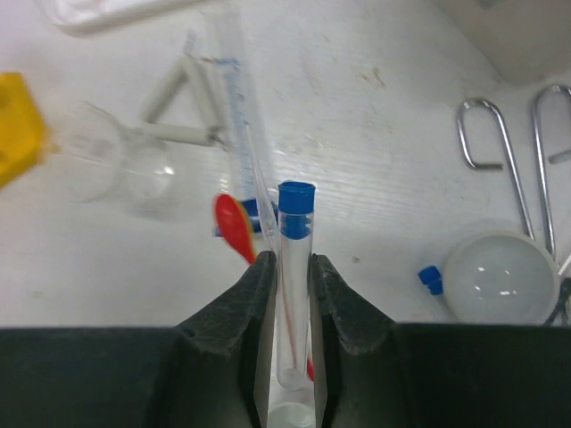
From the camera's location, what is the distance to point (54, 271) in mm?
316

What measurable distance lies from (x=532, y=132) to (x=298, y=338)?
0.207 m

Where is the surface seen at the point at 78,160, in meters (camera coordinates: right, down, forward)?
(-0.166, -0.043, 0.316)

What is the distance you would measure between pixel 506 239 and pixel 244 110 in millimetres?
197

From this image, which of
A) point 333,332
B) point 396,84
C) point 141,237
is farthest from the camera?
point 141,237

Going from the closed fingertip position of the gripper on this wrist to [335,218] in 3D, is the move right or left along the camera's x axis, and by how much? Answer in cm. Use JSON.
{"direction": "right", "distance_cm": 3.3}

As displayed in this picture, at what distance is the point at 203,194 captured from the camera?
0.292m

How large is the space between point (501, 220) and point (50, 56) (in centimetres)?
37.1

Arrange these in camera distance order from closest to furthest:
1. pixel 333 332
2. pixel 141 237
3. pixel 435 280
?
pixel 333 332
pixel 435 280
pixel 141 237

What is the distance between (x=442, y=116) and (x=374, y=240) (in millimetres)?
96

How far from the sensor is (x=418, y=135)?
26.0 cm

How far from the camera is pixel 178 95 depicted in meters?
0.299

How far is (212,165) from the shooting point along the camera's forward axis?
291mm

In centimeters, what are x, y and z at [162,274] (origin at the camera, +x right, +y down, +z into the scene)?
(-9.2, 4.6, 29.6)

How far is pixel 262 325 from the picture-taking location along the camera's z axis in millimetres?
85

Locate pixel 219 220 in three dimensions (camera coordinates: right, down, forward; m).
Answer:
(-0.038, 0.004, 0.228)

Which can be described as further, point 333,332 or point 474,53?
point 474,53

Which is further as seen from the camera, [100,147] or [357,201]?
[100,147]

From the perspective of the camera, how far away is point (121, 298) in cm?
30.3

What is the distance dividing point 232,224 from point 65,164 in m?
0.180

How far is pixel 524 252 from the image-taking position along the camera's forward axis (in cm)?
22.5

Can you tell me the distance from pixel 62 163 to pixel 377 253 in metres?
0.260

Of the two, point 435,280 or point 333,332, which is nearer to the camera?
point 333,332

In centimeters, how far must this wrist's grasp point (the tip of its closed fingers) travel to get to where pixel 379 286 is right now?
13.2

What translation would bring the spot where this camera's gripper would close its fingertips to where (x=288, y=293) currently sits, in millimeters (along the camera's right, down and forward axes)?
(-2, 13, 2)

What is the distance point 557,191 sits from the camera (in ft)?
0.788

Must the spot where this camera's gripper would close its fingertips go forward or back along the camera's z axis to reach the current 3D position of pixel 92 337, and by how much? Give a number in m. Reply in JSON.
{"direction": "back", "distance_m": 0.116}
